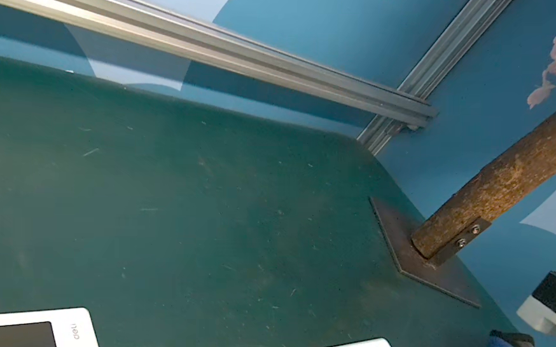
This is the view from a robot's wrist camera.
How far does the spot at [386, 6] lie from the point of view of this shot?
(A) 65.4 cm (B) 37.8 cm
A
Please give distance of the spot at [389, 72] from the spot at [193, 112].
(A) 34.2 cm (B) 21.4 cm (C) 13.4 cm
A
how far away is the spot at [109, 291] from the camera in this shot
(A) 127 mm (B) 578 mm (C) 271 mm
C
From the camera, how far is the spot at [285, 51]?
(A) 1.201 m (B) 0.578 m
B
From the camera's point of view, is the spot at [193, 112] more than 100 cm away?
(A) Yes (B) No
B
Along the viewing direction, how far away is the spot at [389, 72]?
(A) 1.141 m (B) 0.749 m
B
